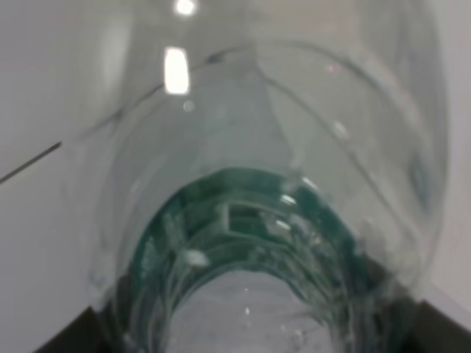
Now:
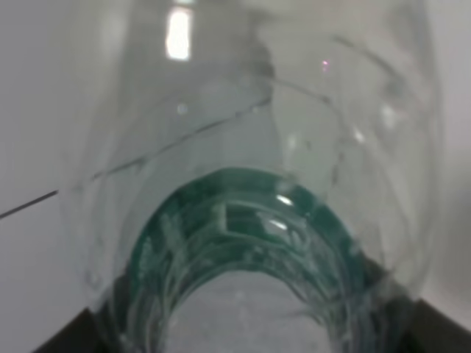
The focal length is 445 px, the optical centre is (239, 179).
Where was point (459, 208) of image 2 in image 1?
out of view
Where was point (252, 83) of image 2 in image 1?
out of view
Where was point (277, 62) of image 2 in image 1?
out of view
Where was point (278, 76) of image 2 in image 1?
out of view
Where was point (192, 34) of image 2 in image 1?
out of view
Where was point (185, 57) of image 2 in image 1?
out of view
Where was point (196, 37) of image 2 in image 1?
out of view
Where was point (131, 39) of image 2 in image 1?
out of view
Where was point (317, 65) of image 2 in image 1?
out of view
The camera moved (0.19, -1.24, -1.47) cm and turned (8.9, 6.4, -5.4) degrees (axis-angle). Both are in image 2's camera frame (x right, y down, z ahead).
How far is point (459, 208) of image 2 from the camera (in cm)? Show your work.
Match in image 1: out of view, so can't triangulate
Estimated depth ≈ 23.7 cm
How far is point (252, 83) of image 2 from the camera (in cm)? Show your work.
Match in image 1: out of view, so can't triangulate
Estimated depth ≈ 29.0 cm
